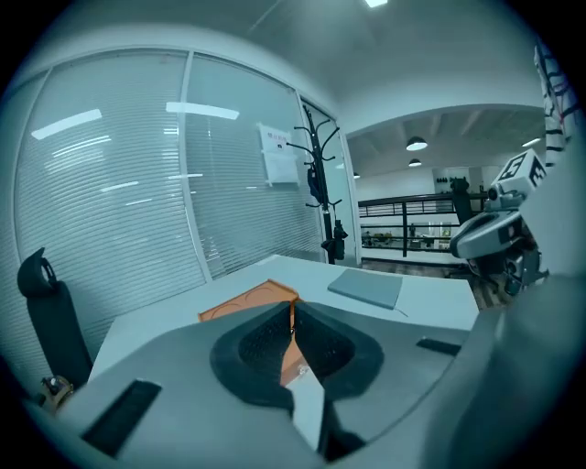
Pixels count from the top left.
Input: I need to know: is the box near [248, 300] over 20 centimeters from the camera?
Options: No | Yes
Output: Yes
Input: I need to know: is point [360, 153] over 700 centimeters from the camera?
Options: Yes | No
Output: No
Input: I need to know: is point [184, 188] over 90 centimeters from the camera?
Options: No | Yes
Output: No
Input: I need to know: is point [246, 195] over 100 centimeters from the camera?
Options: No | Yes
Output: No
Input: I need to know: is point [397, 262] over 100 centimeters from the camera?
Options: No | Yes
Output: Yes
Input: I need to know: is point [231, 299] over 20 centimeters from the camera?
Options: No | Yes
Output: Yes
